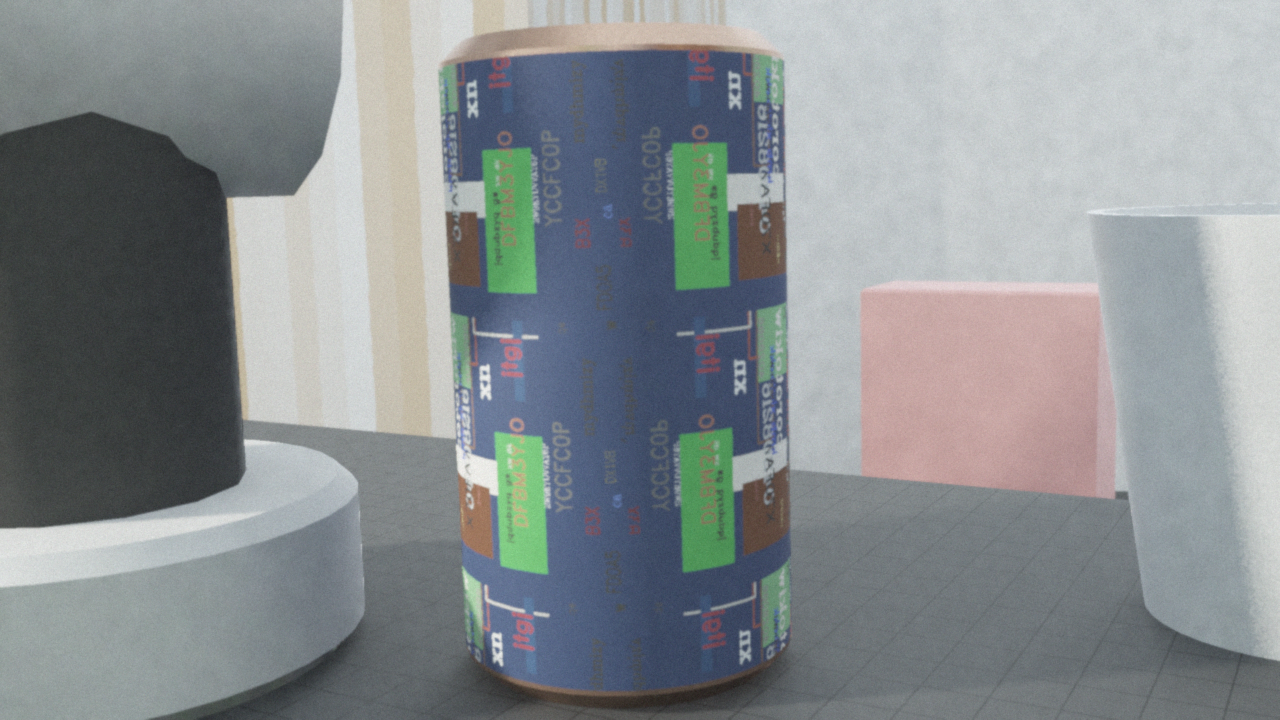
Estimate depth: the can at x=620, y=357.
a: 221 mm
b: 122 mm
a
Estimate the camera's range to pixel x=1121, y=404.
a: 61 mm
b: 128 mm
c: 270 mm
c
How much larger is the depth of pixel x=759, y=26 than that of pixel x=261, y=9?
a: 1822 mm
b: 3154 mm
b
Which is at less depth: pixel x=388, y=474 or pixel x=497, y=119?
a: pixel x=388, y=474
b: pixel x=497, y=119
b
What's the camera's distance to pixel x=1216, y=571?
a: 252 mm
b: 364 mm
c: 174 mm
a
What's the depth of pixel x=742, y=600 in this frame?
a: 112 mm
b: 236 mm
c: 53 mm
b
